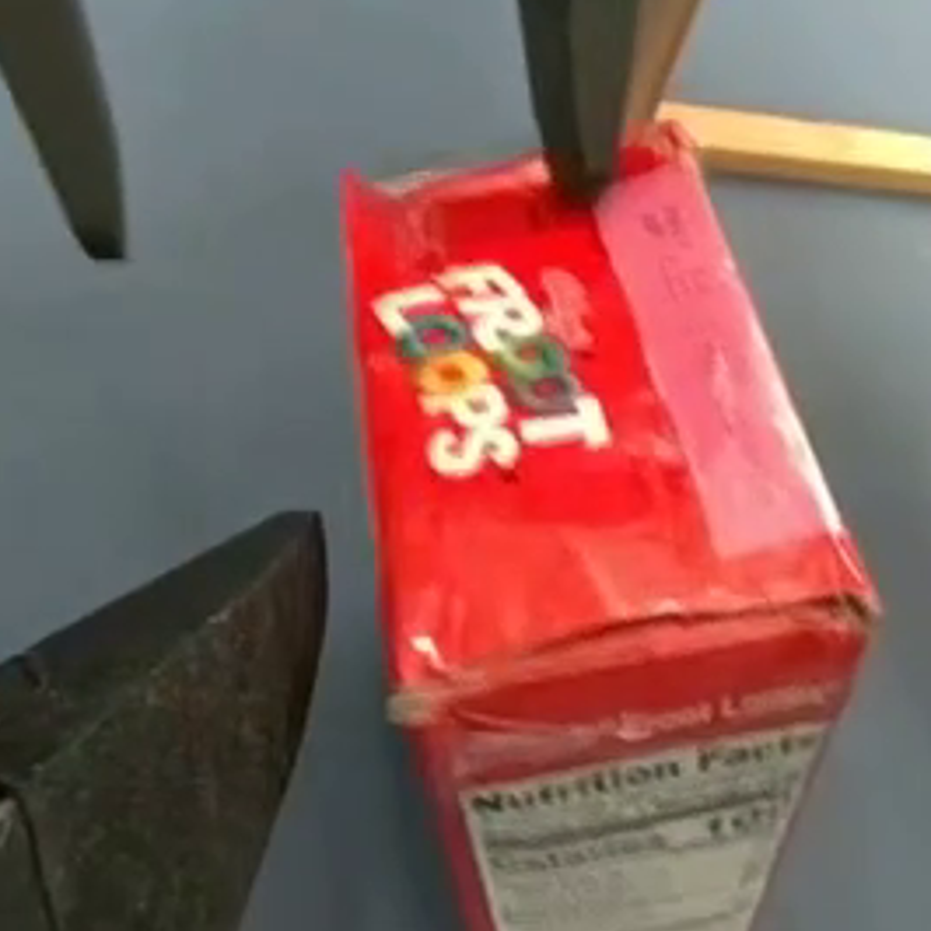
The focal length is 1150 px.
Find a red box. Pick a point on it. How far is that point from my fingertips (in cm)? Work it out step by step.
Where the fingertips would meet: at (698, 572), depth ≈ 10.9 cm
Red box: at (624, 589), depth ≈ 10.1 cm
Ahead = object depth − fingertip depth = 10.1 − 10.9 = -0.8 cm
Right of the fingertips ≈ -0.7 cm
Down from the fingertips ≈ 0.0 cm
Distance = √(ahead² + right² + down²) = √((-0.8)² + (-0.7)² + 0.0²) = 1.1 cm
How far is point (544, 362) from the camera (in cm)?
11.8
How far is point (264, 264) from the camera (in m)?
0.277
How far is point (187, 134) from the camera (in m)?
0.298
